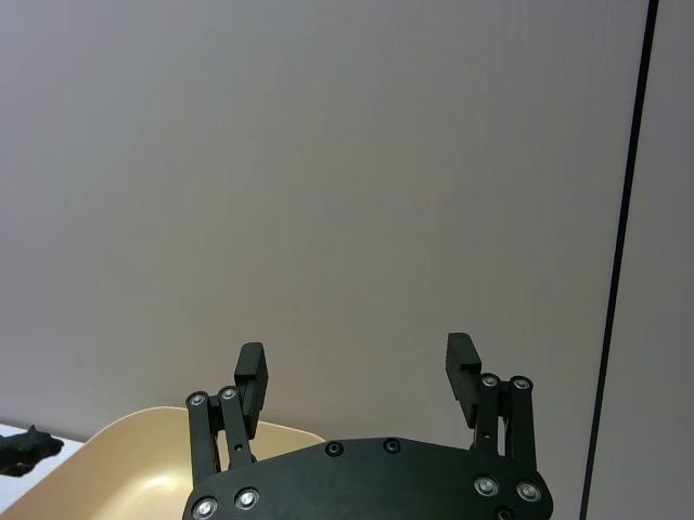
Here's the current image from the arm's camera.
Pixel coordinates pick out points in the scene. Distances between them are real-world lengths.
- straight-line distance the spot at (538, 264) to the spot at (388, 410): 18 cm
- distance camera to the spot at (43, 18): 34 cm
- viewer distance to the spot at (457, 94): 27 cm
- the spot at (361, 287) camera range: 34 cm
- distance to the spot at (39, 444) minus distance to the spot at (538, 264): 21 cm
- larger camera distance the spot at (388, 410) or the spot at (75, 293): the spot at (75, 293)
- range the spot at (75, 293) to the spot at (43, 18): 26 cm
